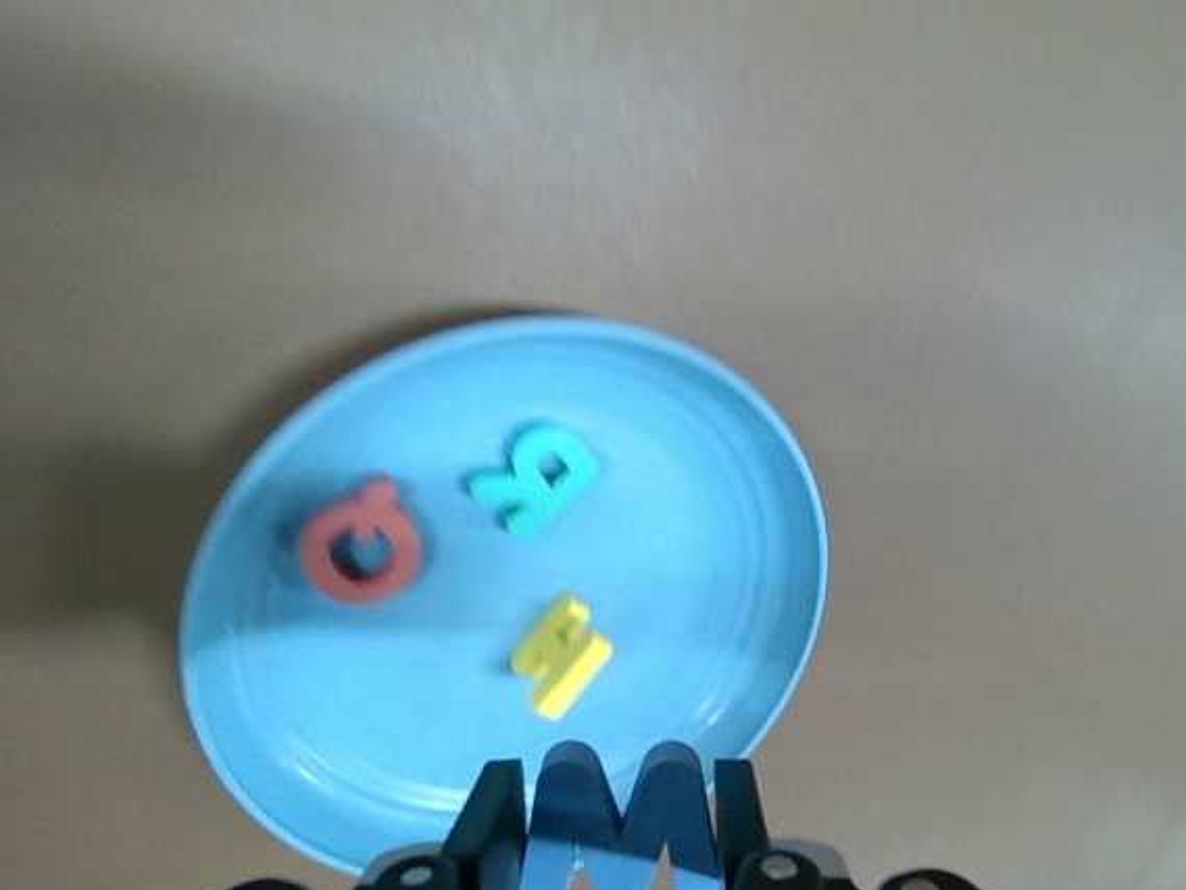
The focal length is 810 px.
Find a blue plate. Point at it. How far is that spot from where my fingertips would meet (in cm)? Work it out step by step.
Where the fingertips would meet: pixel (618, 797), depth ≈ 16.4 cm
Blue plate: pixel (349, 720), depth ≈ 24.8 cm
Ahead = object depth - fingertip depth = 24.8 - 16.4 = 8.4 cm
Right of the fingertips ≈ -8.9 cm
Down from the fingertips ≈ 0.7 cm
Distance = sqrt(ahead^2 + right^2 + down^2) = sqrt(8.4^2 + (-8.9)^2 + 0.7^2) = 12.3 cm
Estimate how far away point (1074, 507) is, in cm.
34.6
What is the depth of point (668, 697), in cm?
29.0
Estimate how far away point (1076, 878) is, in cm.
47.2
